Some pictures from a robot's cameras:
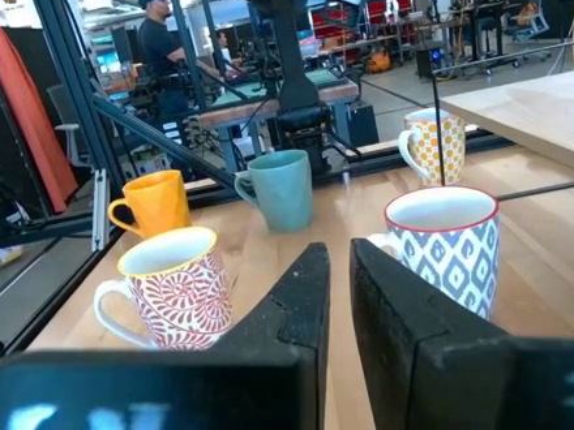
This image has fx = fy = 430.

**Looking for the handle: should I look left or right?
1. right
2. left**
2

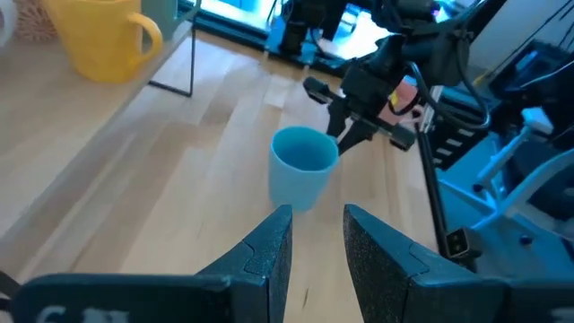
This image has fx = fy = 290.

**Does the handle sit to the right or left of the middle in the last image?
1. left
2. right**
1

